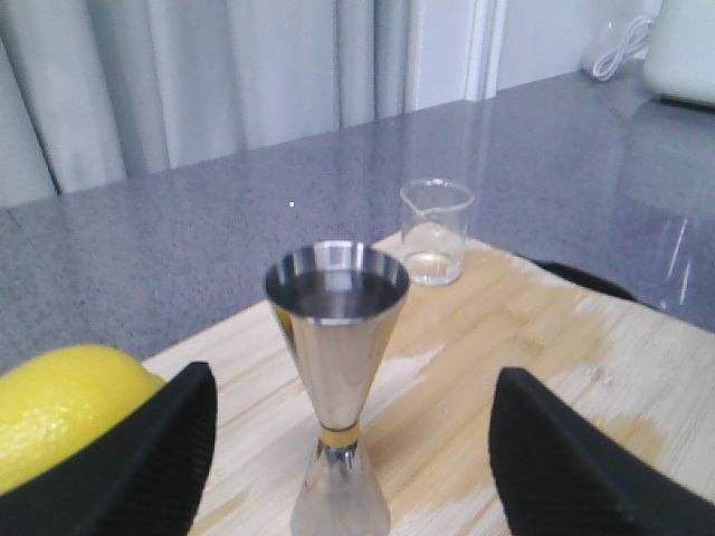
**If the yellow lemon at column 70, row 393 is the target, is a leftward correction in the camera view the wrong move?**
no

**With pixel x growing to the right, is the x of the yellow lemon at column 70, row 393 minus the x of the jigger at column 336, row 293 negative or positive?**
negative

